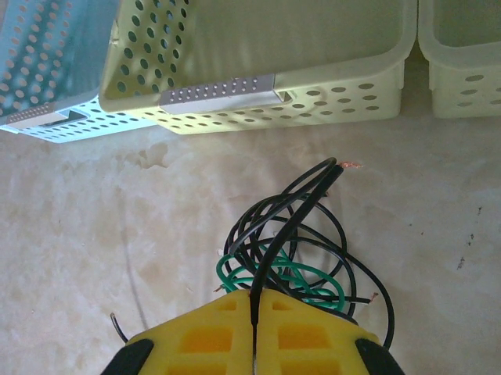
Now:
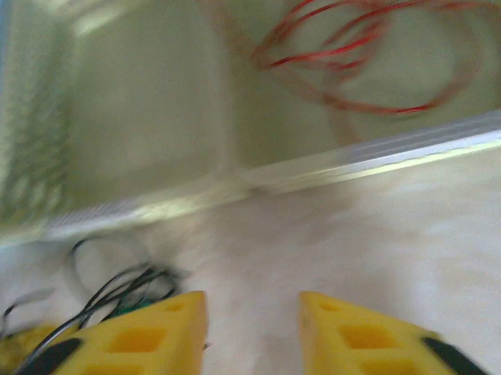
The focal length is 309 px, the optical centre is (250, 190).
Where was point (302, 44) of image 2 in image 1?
out of view
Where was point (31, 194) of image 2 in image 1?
[145, 73]
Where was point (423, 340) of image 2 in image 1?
on the gripper
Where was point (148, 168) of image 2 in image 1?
[270, 68]
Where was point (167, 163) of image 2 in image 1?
[294, 65]
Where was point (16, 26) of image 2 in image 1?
out of view
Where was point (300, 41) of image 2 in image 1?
out of view
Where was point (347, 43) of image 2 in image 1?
out of view
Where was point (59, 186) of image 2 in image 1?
[170, 73]
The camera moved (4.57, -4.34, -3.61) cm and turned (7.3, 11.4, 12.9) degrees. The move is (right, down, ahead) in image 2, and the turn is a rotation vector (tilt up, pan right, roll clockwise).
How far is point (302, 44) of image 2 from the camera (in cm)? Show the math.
Same point in image 1: out of view, so can't triangulate
Depth ≈ 27.7 cm
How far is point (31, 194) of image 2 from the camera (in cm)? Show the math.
Same point in image 1: (145, 73)
Lens distortion: small
With the camera's turn undone = (145, 73) rotated by (-7.3, -11.4, -12.9) degrees = (55, 141)
Disparity in y = 141 − 194 = -53 px
Pixels from centre = 141 − 190 = -49 px
Depth = (focal length × move down − pixels from centre × move ahead) / disparity = (309 × (-4.34) − (-49) × (-3.61)) / (-53) = (-1341.06 − 176.89) / (-53) = -1517.95 / (-53) = 28.6 cm
